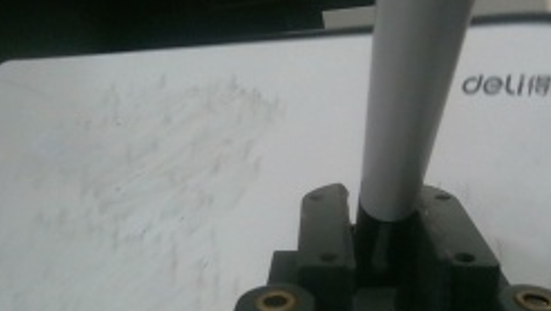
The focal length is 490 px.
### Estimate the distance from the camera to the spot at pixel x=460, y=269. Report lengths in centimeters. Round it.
7

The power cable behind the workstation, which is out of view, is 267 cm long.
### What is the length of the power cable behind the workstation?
The power cable behind the workstation is 267 cm long.

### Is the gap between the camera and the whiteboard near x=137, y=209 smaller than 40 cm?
yes

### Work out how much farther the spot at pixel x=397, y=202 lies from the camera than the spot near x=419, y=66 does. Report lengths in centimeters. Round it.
2

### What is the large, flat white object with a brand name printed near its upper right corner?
It appears to be a whiteboard.

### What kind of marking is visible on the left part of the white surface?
The left part of the white surface bears faint grey smudges and streaks.

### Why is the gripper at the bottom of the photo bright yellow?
The gripper is not bright yellow; it is black or dark grey.

